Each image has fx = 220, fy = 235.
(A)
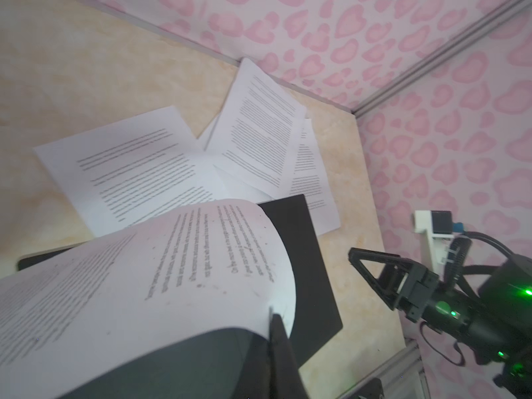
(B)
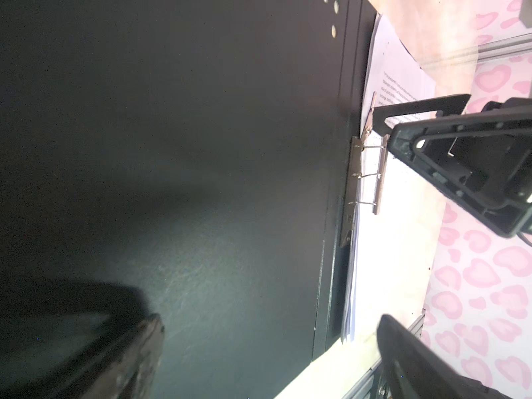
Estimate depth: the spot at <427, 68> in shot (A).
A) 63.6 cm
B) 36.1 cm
A)
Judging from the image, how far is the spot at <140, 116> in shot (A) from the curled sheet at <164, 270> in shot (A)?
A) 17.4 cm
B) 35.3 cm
B)
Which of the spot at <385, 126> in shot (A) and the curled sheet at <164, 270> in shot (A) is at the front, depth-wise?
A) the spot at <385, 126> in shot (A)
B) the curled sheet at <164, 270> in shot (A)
B)
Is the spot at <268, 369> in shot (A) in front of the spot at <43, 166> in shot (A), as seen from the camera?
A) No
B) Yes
B)
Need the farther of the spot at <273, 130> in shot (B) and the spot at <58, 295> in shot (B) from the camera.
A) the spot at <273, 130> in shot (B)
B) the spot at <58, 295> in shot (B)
A)
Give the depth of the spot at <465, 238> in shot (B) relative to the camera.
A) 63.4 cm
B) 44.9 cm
A)
